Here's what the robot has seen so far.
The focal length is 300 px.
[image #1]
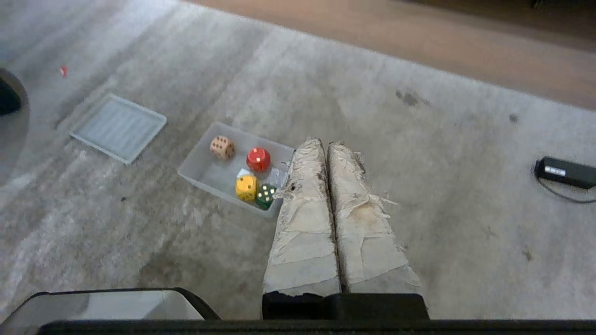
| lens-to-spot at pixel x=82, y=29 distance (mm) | 1231 |
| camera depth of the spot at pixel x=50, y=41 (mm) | 1208 |
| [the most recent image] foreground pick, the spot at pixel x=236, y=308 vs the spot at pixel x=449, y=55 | spot at pixel x=236, y=308 |
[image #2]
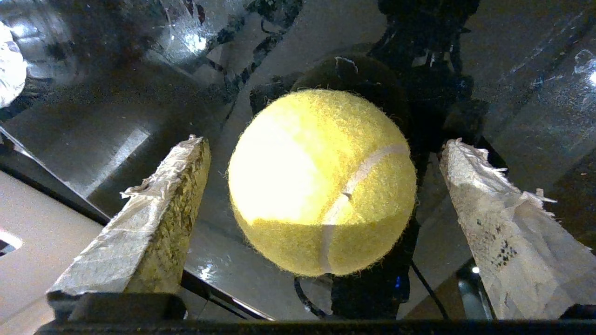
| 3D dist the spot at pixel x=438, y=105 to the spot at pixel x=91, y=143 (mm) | 197 |
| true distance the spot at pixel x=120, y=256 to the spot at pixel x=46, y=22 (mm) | 149 |
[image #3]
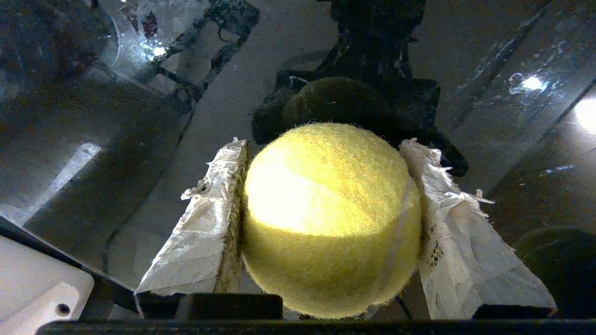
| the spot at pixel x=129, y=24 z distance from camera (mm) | 121 |
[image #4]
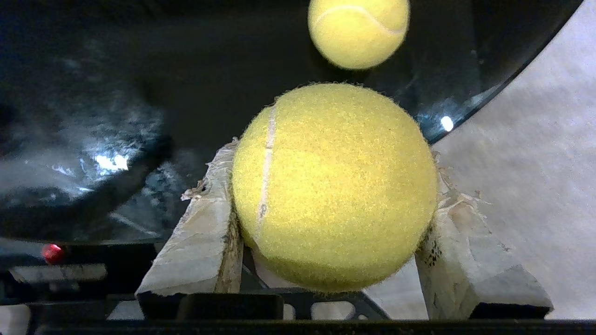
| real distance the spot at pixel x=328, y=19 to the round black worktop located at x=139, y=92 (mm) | 162 |
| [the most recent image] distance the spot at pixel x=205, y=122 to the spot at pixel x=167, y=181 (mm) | 59 |
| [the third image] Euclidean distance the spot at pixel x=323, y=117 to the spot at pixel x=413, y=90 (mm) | 37 |
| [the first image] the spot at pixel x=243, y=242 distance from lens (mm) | 728 |
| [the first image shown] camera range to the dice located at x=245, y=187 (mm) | 738 |
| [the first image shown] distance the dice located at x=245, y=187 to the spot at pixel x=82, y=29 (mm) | 1104 |
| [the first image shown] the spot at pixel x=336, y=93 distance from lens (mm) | 934 |
